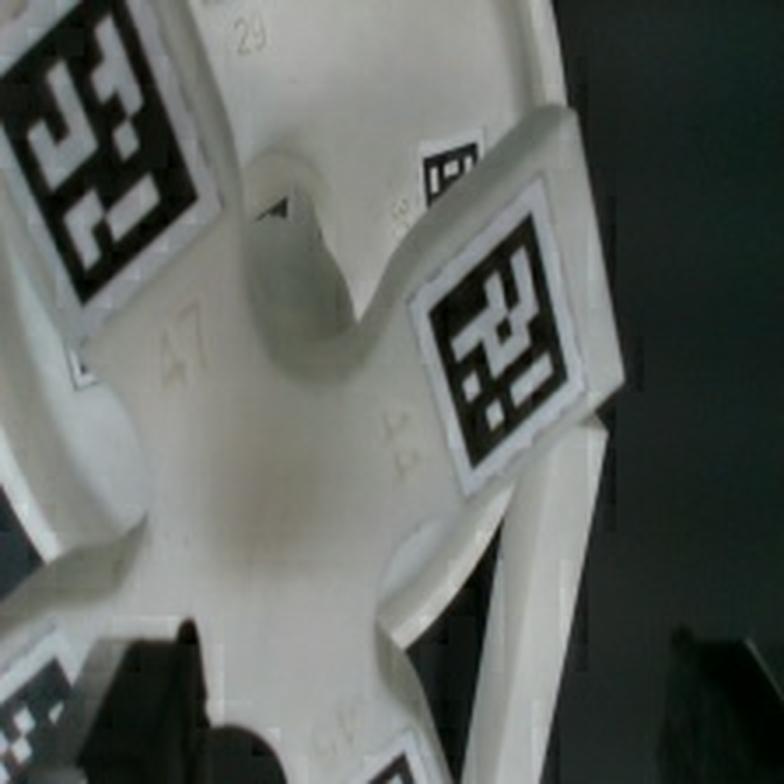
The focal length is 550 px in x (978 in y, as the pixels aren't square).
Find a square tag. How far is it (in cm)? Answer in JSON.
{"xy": [495, 327], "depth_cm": 9.6}
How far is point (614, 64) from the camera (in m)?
0.206
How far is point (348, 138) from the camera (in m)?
0.194
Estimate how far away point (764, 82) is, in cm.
21.8
